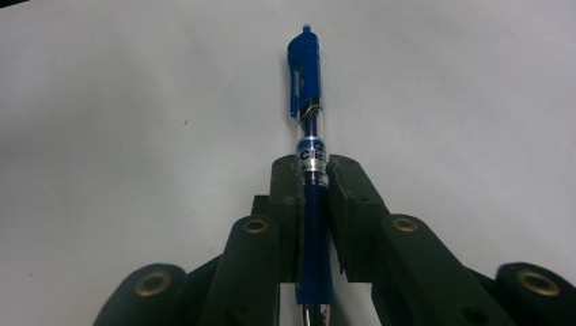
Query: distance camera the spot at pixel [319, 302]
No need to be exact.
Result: approximately 0.08 m
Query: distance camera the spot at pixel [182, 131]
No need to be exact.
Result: approximately 0.14 m
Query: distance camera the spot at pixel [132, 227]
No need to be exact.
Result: approximately 0.11 m
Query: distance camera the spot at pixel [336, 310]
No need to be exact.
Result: approximately 0.08 m
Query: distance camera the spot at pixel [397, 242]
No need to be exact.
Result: approximately 0.06 m
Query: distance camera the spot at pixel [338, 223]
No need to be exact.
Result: approximately 0.08 m
